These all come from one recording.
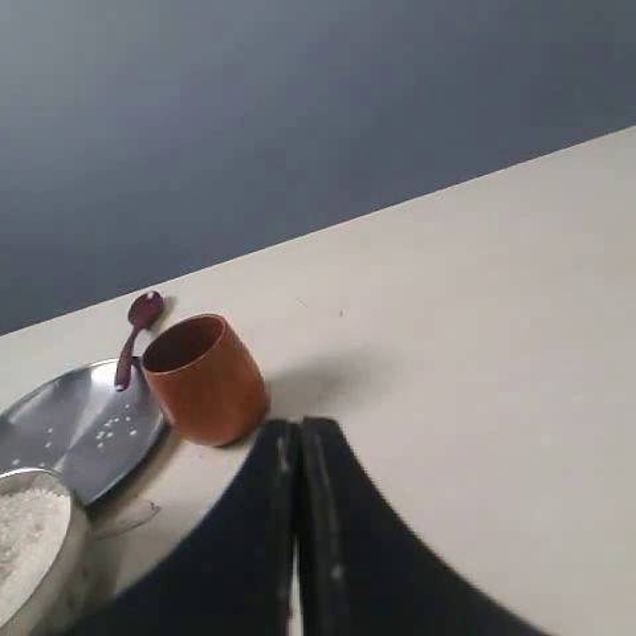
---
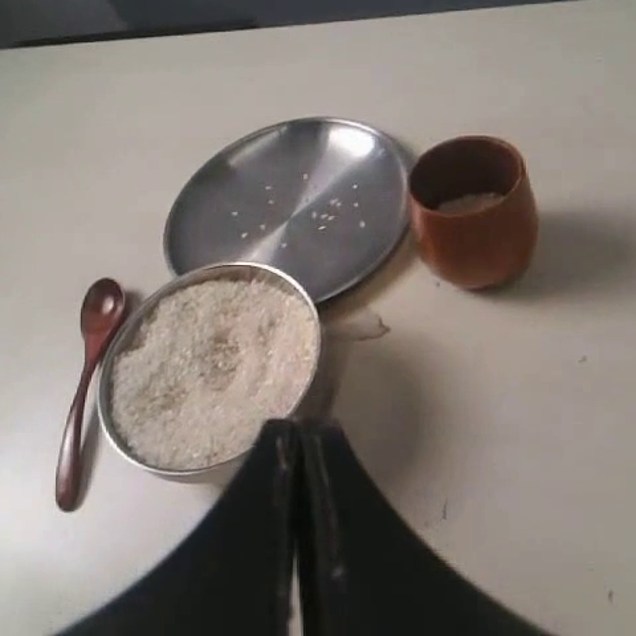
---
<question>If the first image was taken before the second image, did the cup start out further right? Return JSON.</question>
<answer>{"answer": "no"}</answer>
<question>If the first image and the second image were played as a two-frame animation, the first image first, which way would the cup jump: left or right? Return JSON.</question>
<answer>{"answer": "right"}</answer>
